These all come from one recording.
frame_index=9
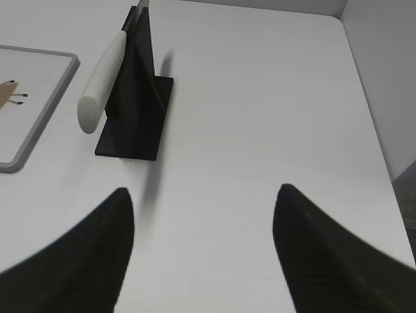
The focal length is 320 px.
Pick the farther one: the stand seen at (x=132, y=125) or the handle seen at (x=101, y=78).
stand

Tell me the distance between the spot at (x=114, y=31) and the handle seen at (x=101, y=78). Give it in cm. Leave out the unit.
32.1

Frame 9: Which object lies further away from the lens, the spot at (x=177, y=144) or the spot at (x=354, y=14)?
spot at (x=354, y=14)

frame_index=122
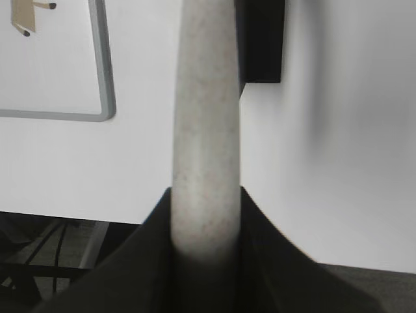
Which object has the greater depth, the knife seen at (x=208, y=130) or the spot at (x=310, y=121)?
spot at (x=310, y=121)

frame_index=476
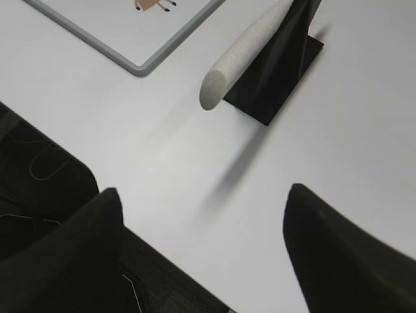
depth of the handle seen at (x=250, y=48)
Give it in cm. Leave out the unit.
24.0

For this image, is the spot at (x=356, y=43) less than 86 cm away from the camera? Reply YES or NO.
YES

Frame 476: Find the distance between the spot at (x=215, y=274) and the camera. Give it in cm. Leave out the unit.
30.9

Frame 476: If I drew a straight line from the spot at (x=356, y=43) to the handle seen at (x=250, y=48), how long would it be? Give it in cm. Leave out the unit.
28.1

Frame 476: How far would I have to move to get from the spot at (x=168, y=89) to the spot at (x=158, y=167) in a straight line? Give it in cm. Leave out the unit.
10.3

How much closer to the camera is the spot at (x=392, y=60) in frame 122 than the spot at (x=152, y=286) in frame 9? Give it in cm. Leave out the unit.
6.4

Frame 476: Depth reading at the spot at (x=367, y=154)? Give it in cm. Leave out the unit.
37.8

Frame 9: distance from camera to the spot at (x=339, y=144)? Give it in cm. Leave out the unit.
45.1

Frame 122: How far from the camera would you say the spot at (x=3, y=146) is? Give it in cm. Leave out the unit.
35.6

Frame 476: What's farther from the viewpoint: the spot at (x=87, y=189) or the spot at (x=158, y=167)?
spot at (x=87, y=189)

